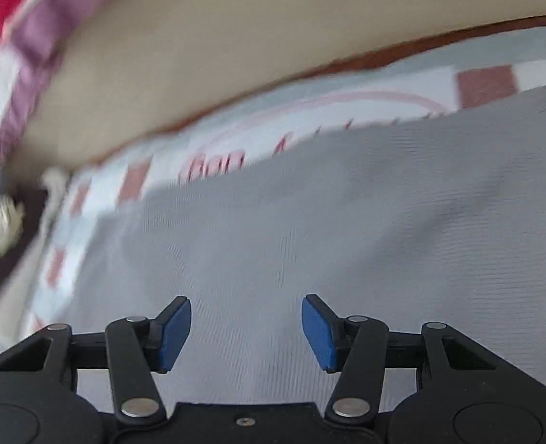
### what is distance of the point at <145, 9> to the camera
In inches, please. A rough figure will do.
10 in.

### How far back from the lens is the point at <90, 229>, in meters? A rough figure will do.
0.43 m.

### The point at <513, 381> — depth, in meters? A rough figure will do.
0.06 m.

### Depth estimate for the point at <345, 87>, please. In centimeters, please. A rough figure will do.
23 cm.

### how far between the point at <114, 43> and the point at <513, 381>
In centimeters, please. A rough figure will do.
38 cm.

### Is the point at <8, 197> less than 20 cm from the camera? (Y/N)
N.

